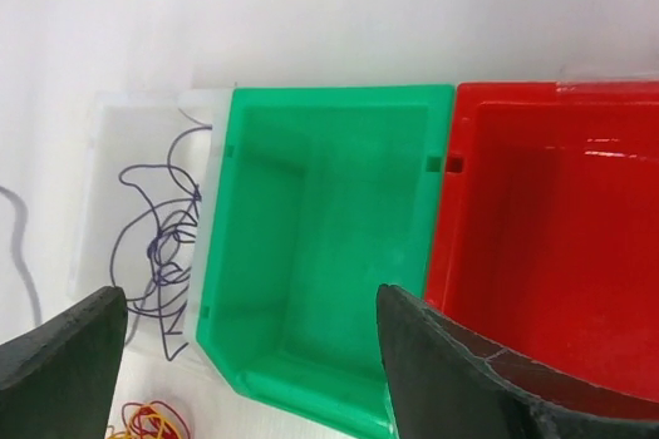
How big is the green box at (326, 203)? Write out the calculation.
True span ≈ 17.7 cm
Opposite edges: (294, 413), (344, 87)
Span in pixels = √((344 - 294)² + (413 - 87)²) = 330 px
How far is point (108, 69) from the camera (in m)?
0.484
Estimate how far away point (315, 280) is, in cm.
34.5
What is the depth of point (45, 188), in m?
0.528
